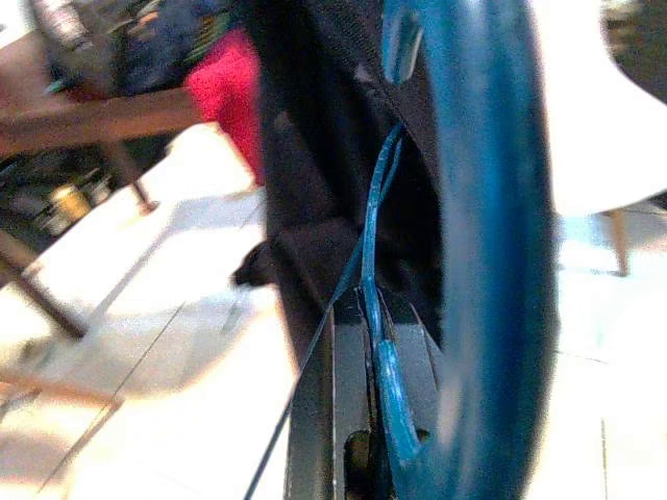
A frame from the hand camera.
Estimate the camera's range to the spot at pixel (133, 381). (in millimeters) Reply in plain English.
It's 1010 mm away.
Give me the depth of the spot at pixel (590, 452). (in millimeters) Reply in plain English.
Roughly 739 mm from the viewpoint.
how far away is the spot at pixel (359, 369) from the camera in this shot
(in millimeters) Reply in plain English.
Its depth is about 69 mm.
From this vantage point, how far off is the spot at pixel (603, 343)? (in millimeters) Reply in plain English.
Looks like 841 mm.
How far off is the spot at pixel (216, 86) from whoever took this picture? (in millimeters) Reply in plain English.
It's 637 mm away.
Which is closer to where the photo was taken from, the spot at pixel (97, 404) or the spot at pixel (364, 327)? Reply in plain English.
The spot at pixel (364, 327) sits closer.
